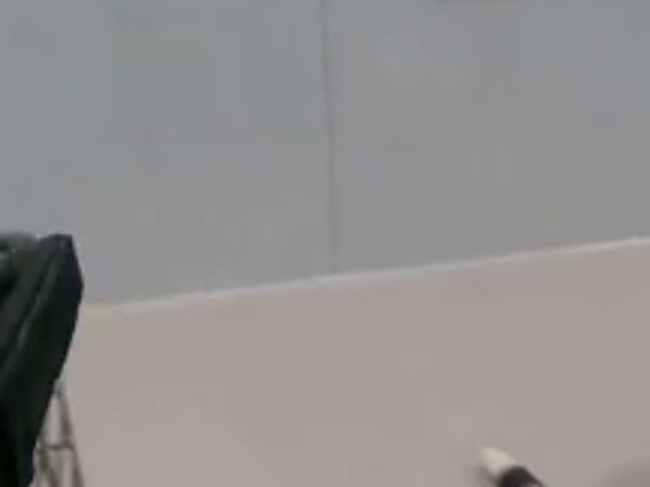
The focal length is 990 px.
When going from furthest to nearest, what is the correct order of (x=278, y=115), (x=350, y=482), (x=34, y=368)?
(x=278, y=115), (x=350, y=482), (x=34, y=368)

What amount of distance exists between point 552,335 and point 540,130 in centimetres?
23.7

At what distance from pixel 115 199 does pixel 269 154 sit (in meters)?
0.143

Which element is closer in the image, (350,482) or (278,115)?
(350,482)

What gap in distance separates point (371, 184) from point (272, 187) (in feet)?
0.312

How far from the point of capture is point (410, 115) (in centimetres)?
93.7

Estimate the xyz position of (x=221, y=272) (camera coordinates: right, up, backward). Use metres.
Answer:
(-0.096, -0.029, -0.946)

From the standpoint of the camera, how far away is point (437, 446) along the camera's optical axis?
665 millimetres

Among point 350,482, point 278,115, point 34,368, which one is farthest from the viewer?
point 278,115

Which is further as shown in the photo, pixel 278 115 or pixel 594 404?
pixel 278 115

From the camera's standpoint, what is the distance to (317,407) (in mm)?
733

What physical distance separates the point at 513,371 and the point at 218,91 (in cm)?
35.8

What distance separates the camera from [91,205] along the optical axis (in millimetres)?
901

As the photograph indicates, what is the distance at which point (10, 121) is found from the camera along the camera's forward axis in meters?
0.865

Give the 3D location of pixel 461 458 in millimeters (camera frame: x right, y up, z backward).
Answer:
(93, -145, -650)

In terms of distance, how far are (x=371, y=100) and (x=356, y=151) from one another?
0.049 metres

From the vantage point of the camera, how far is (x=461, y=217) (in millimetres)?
980

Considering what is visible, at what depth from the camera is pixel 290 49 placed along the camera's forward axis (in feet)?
2.935

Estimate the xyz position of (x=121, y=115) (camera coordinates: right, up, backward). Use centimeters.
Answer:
(-17.4, 10.9, -88.2)

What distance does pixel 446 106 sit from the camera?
37.04 inches

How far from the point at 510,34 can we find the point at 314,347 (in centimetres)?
35.1

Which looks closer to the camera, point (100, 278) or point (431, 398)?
point (431, 398)

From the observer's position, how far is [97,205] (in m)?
0.902
